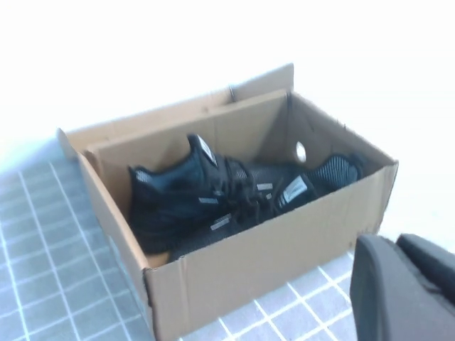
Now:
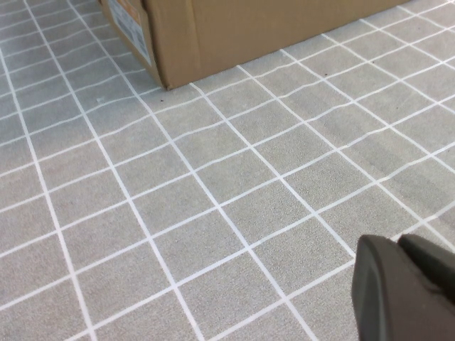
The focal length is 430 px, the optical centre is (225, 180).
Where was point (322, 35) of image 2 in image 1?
[288, 285]
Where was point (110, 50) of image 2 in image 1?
[111, 285]
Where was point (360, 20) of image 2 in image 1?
[318, 269]
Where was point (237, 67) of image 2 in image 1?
[219, 320]
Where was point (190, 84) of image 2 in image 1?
[180, 339]
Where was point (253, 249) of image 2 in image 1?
out of view
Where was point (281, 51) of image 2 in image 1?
[254, 303]
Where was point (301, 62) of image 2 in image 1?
[271, 320]
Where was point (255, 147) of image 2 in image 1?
out of view
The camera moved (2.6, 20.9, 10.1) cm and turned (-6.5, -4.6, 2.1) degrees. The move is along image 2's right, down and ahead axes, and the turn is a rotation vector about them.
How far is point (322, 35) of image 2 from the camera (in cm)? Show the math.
Same point in image 1: (288, 285)
Lens distortion: small
Without the rotation = (288, 285) rotated by (6.5, 4.6, -2.1) degrees = (325, 233)
Parallax in y = 233 - 35 = 198 px
Pixels from centre = 233 - 180 = 53 px
Depth = (focal length * move down - pixels from centre * move ahead) / parallax = (430 * 20.9 - 53 * 10.1) / 198 = (8987 - 535.3) / 198 = 8451.7 / 198 = 42.7 cm
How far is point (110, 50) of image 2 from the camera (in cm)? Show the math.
Same point in image 1: (111, 285)
Lens distortion: small
Without the rotation = (111, 285) rotated by (6.5, 4.6, -2.1) degrees = (152, 236)
Parallax in y = 236 - 50 = 186 px
Pixels from centre = 236 - 180 = 56 px
Depth = (focal length * move down - pixels from centre * move ahead) / parallax = (430 * 20.9 - 56 * 10.1) / 186 = (8987 - 565.6) / 186 = 8421.4 / 186 = 45.3 cm
